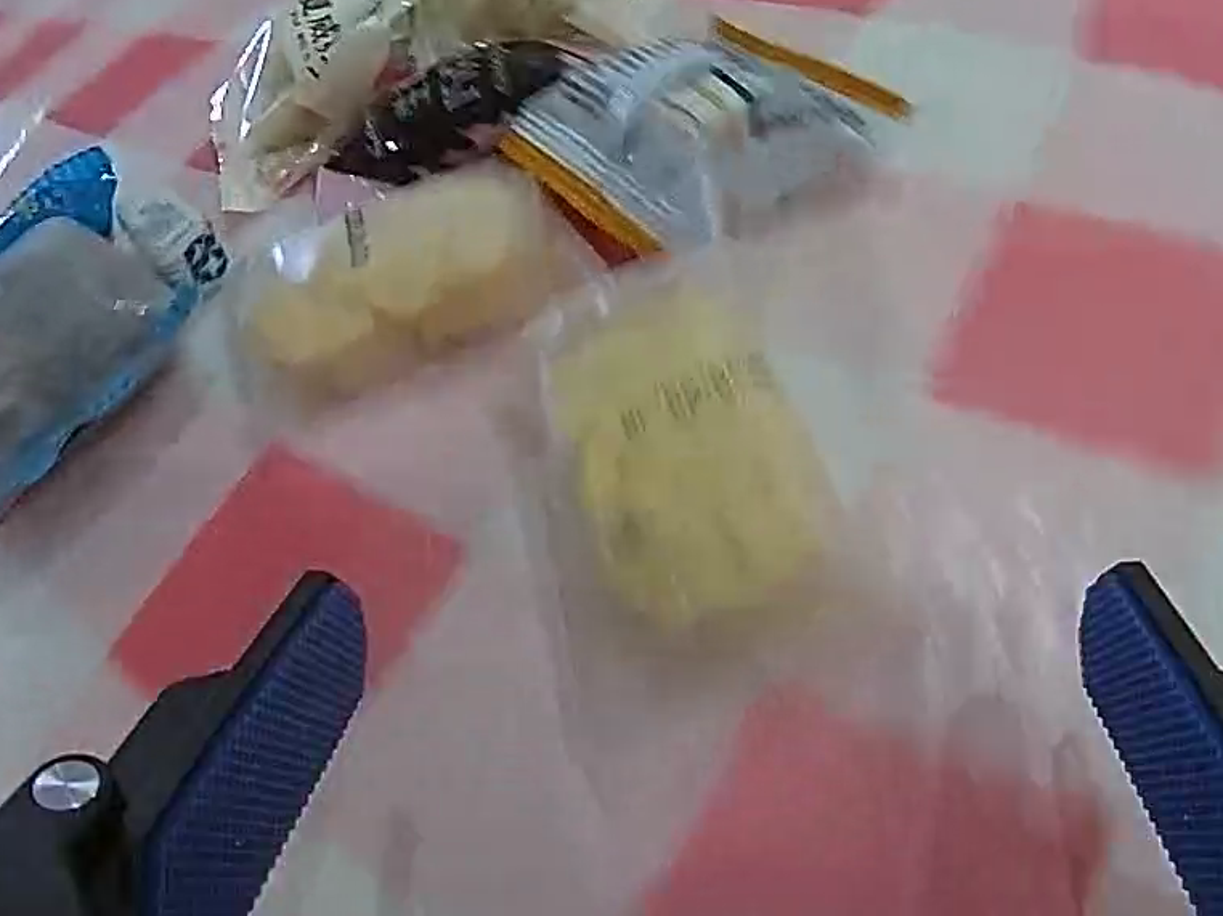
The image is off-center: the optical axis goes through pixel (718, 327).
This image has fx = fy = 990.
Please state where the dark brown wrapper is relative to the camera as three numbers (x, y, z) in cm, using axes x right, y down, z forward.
(-6.4, -4.8, 21.5)
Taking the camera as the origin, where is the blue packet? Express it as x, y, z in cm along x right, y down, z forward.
(-14.4, 0.2, 17.3)
